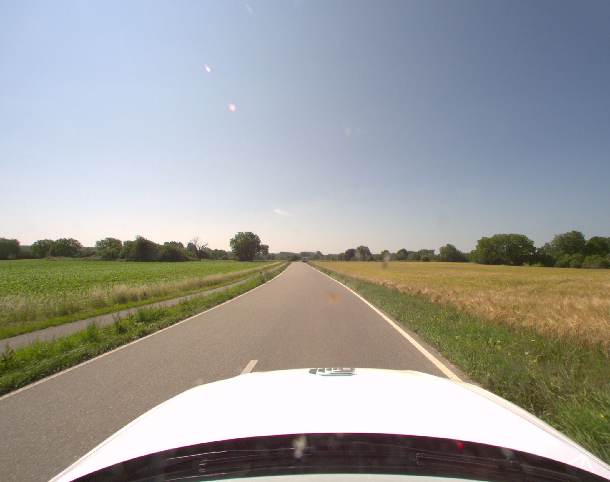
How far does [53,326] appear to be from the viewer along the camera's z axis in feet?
29.2

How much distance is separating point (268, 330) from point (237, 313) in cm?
298

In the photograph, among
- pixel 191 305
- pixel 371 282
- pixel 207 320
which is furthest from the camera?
pixel 371 282

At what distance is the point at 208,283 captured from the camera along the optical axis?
24.2 m

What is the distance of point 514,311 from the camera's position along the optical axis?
5978 millimetres

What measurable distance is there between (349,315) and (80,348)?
20.0 feet

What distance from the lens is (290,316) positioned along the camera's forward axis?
27.2 feet

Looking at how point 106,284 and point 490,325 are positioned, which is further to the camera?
point 106,284

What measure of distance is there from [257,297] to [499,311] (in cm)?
1006

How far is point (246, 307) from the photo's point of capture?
1048 cm

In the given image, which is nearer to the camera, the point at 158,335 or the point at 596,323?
the point at 596,323

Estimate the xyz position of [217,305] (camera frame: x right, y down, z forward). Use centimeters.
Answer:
(-339, 250, 1141)

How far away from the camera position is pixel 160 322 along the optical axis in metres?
7.92

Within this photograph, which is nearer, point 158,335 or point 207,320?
point 158,335

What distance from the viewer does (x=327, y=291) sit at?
605 inches

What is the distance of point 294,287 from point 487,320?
12904 millimetres

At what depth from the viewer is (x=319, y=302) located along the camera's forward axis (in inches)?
428

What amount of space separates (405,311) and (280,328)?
11.0ft

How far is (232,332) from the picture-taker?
661 centimetres

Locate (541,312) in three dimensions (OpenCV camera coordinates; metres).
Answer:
(4.84, 1.43, 5.36)

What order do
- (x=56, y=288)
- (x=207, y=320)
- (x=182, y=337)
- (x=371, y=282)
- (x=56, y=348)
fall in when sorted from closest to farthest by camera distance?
(x=56, y=348), (x=182, y=337), (x=207, y=320), (x=371, y=282), (x=56, y=288)

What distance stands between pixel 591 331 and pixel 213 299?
11.4m

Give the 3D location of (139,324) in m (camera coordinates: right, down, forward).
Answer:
(-4.21, 2.13, 7.57)
